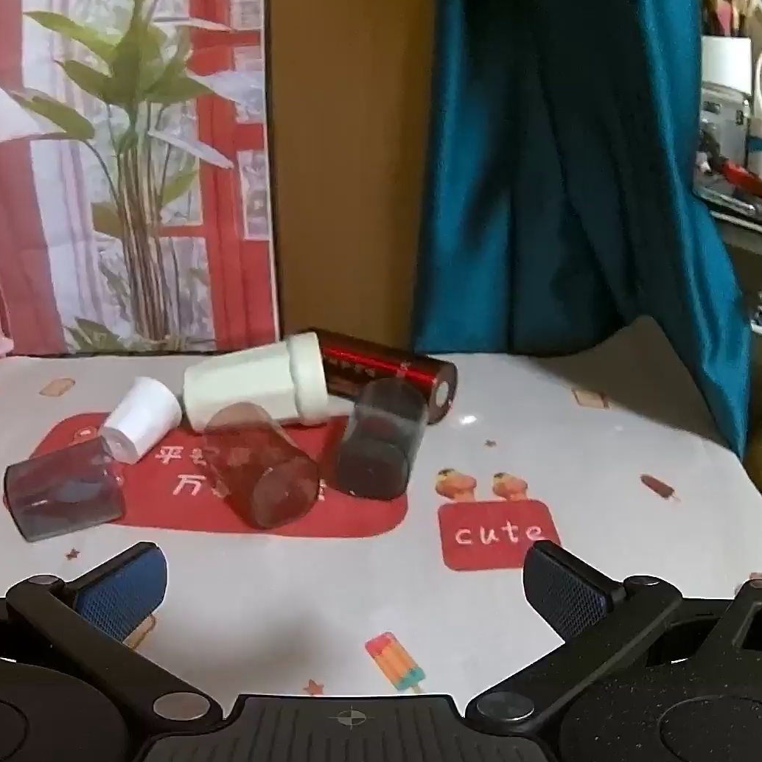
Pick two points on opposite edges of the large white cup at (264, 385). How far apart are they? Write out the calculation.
Real size: about 13.4 cm
Edges: (184, 400), (324, 375)
Apparent size = sqrt((324 - 184)^2 + (400 - 375)^2) = 142 px
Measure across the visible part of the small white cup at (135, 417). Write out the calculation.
Real size: about 5.1 cm
Edges: (120, 402), (159, 440)
Apparent size = sqrt((159 - 120)^2 + (440 - 402)^2) = 54 px
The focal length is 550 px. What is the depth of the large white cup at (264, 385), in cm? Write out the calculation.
Distance from the camera = focal length * real size / apparent size = 550 * 13.4 / 142 = 51.9 cm
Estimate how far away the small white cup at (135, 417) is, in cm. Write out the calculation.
Distance from the camera = focal length * real size / apparent size = 550 * 5.1 / 54 = 51.9 cm
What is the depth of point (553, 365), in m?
0.654
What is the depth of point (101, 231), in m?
0.793
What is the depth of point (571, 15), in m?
0.376
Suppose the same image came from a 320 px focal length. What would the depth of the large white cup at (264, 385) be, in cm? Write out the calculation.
Distance from the camera = focal length * real size / apparent size = 320 * 13.4 / 142 = 30.2 cm
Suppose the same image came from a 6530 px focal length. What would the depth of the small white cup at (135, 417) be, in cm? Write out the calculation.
Distance from the camera = focal length * real size / apparent size = 6530 * 5.1 / 54 = 616.7 cm
